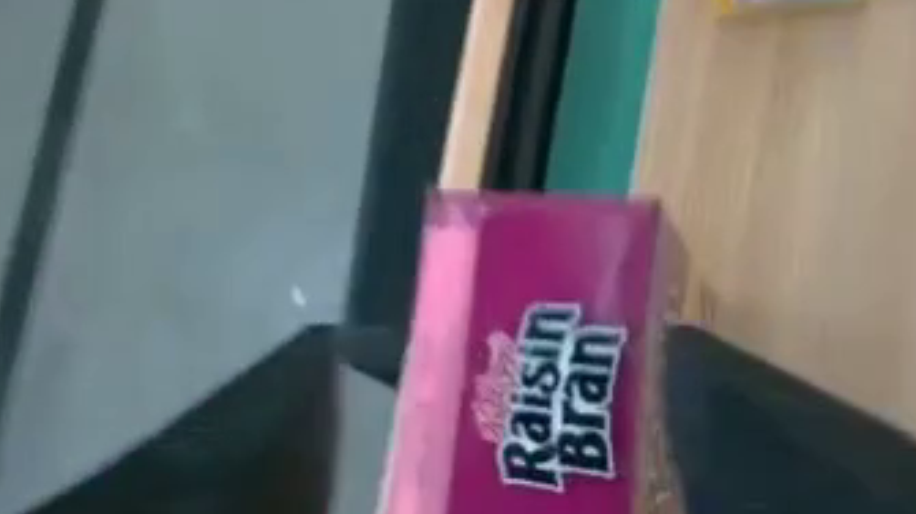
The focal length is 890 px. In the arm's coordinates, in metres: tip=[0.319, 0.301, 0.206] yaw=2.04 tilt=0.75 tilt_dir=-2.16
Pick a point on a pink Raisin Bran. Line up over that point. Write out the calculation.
Pink Raisin Bran: at (531, 392)
Going straight down, the gripper lands at: (583, 386)
Gap right in the image ≈ -0.009 m
Gap up in the image ≈ 0.000 m
Image right, in the arm's axes = (cos(yaw), sin(yaw)) = (cos(2.04), sin(2.04)) = (-0.452, 0.892)
Image up, in the arm's axes = (-sin(yaw), cos(yaw)) = (-0.892, -0.452)
Move = gap right × image right + gap up × image up = -0.009 × (-0.452, 0.892) + 0.000 × (-0.892, -0.452) = (0.004, -0.008) m
Goal = tip + move = (0.319, 0.301) + (0.004, -0.008) = (0.323, 0.293) m
Distance to move = √(0.004² + (-0.008)²) = 0.009 m
Lined up before moving (within 0.02 m)? 0.009 < 0.02, so yes
